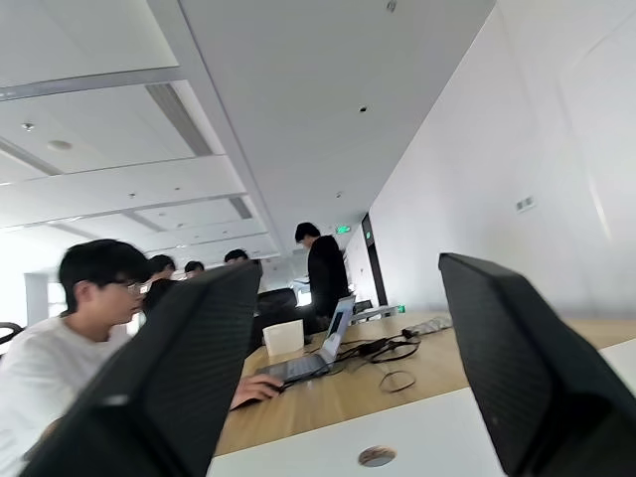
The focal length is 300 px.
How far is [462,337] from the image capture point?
0.278ft

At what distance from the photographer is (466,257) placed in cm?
8.5

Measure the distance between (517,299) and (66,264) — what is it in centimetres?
108.9

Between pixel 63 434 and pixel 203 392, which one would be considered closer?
pixel 63 434

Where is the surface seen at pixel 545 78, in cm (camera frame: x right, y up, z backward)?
(96.9, 79.3, -133.8)

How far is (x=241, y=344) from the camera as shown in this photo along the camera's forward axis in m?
0.084

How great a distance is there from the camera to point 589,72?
114.7cm

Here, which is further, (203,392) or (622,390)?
(203,392)

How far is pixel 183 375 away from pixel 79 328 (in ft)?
3.388

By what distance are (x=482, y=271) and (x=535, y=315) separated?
0.016 m

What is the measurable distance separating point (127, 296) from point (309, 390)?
579mm

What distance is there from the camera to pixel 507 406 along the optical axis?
64mm

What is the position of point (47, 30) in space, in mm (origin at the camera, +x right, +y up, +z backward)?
(-1234, 989, -1279)

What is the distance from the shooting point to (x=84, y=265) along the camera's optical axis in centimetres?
83.5

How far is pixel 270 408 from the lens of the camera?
2.424 ft

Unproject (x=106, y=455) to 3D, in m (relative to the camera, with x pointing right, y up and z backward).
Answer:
(-0.034, -0.031, -0.047)

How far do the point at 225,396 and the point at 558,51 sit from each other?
179.4 cm

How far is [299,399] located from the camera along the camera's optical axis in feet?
2.487

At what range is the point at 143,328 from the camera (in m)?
0.060

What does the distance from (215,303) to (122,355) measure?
0.021 m
